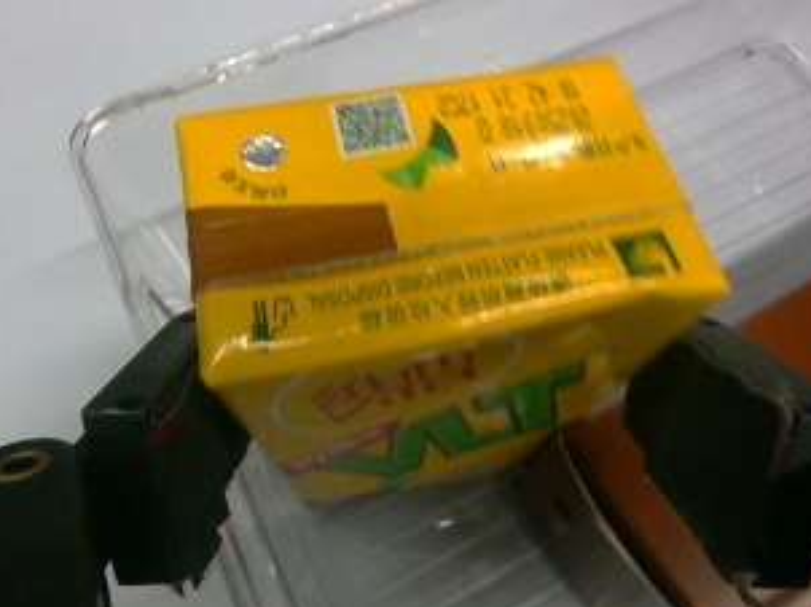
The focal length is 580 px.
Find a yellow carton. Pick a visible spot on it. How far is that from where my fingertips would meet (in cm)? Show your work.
Where the fingertips would meet: at (440, 356), depth ≈ 11.2 cm
Yellow carton: at (455, 261), depth ≈ 6.9 cm
Forward = object depth - fingertip depth = 6.9 - 11.2 = -4.3 cm
Right of the fingertips ≈ -0.2 cm
Down from the fingertips ≈ -1.4 cm
Total distance = √(forward² + right² + down²) = √((-4.3)² + (-0.2)² + (-1.4)²) = 4.5 cm
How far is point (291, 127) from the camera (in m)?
0.076
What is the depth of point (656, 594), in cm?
10.4
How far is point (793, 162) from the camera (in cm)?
21.5
